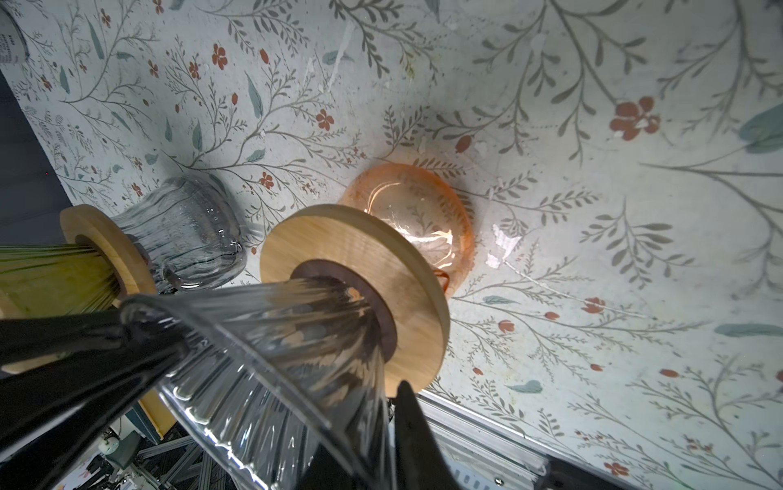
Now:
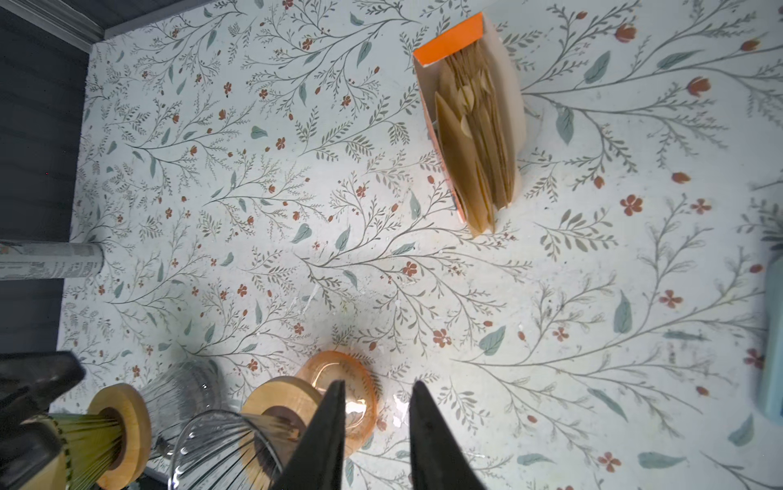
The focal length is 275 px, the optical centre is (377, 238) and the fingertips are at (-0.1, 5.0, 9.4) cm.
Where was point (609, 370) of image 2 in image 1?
out of view
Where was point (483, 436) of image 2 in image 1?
[659, 292]
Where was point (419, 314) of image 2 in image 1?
[590, 66]
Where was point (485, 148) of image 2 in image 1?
out of view
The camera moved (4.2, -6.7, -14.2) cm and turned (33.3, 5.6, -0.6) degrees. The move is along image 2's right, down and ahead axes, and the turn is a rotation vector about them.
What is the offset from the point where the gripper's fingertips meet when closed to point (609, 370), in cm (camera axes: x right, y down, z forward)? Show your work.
Same point in image 1: out of view, so can't triangulate
Estimated depth ≈ 24.1 cm
Right of the camera ≈ 20.4 cm
Down from the camera ≈ 10.8 cm
From the fingertips = (right, down, depth) − fingertips = (20.4, 10.8, 24.1) − (-0.1, 5.0, 9.4) = (20.5, 5.8, 14.7) cm
If I closed now, would that point be between the fingertips? no
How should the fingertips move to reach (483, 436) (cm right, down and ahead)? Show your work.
Same point in image 1: (659, 292)
Lens distortion: small
Corrected for the turn = (659, 292) rotated by (-33.3, -5.6, 0.6) degrees = (690, 491)
Disparity in x = 690 − 483 = 207 px
Pixels from centre = 690 − 377 = 313 px
Depth = (focal length × move right − pixels from centre × move ahead) ÷ disparity = (275 × 4.2 − 313 × (-14.2)) ÷ 207 = (1155 − (-4444.6)) ÷ 207 = 5599.6 ÷ 207 = 27.1 cm
Right of the camera ≈ 10.5 cm
Down from the camera ≈ 18.3 cm
From the fingertips = (right, down, depth) − fingertips = (10.5, 18.3, 27.1) − (-0.1, 5.0, 9.4) = (10.6, 13.3, 17.7) cm
If I closed now, would that point be between the fingertips? no
